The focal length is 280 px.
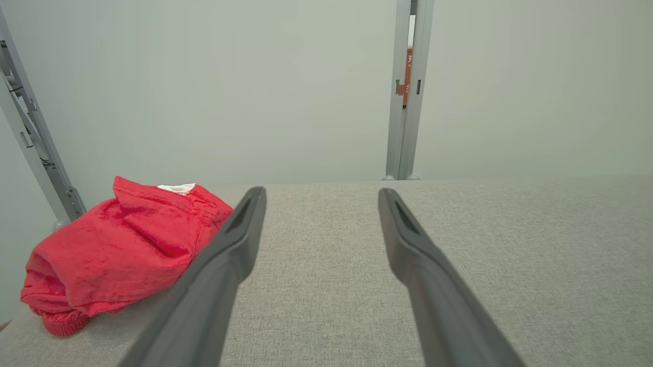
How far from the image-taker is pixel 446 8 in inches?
24.82

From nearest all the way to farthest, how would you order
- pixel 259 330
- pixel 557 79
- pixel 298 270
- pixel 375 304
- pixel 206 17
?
pixel 259 330 → pixel 375 304 → pixel 298 270 → pixel 206 17 → pixel 557 79

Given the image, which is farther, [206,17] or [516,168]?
[516,168]

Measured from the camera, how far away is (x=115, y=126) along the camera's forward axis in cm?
73.5

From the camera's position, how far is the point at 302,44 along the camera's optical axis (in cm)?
65.9

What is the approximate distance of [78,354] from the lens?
0.220 meters

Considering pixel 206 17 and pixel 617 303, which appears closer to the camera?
pixel 617 303

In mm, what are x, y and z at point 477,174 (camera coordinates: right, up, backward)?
(433, 27, -817)

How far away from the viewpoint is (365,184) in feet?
1.602

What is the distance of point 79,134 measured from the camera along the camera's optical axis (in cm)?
74.2

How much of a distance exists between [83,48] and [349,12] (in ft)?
2.187

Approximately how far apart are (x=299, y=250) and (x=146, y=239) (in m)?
0.158

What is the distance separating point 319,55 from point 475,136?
0.466 meters

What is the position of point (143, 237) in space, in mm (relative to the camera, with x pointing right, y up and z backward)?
(-167, -49, -243)

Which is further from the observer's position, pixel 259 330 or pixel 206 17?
pixel 206 17

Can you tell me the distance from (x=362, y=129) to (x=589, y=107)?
0.594m

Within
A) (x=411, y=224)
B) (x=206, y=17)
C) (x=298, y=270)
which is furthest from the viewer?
(x=206, y=17)

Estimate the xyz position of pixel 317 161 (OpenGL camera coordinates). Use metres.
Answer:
(-0.027, 0.063, -0.795)

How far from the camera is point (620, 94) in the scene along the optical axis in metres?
0.720

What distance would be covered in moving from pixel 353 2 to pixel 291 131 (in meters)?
0.337

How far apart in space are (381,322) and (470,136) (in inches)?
26.50

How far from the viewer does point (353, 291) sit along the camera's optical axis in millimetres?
271

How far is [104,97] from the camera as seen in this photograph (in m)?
0.698
